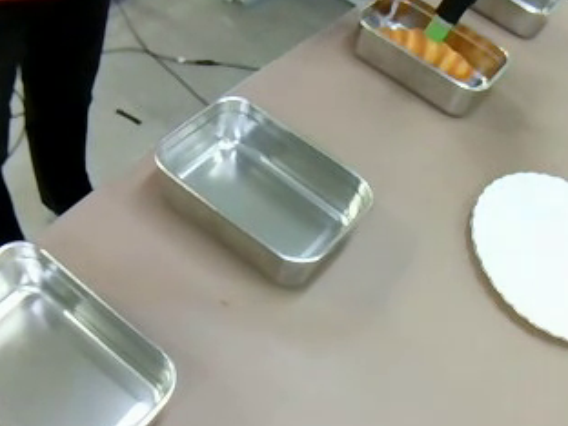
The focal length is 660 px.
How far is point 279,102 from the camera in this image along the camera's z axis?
29.35 inches

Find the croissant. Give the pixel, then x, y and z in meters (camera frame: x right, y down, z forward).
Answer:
(436, 50), at (0.190, -0.210, 0.810)

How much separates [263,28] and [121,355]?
187.2 cm

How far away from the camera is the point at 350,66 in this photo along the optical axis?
0.817 m

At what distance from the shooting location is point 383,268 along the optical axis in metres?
0.632

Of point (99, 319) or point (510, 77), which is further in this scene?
point (510, 77)

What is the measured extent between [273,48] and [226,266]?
5.501ft

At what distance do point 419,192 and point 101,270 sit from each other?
346mm

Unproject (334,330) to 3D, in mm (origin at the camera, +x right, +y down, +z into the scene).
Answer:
(44, 104, 577)

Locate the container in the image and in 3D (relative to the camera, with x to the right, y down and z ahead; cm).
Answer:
(390, 44), at (12.5, -20.4, 77.3)

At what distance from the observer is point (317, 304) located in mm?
590

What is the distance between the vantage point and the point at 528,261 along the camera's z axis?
26.05 inches

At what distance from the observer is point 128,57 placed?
79.77 inches

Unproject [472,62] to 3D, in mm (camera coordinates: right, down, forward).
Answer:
(248, -205, 847)

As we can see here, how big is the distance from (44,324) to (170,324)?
0.106 metres

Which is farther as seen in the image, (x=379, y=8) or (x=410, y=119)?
(x=379, y=8)

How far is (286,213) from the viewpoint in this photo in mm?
641

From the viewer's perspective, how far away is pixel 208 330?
55.0 cm
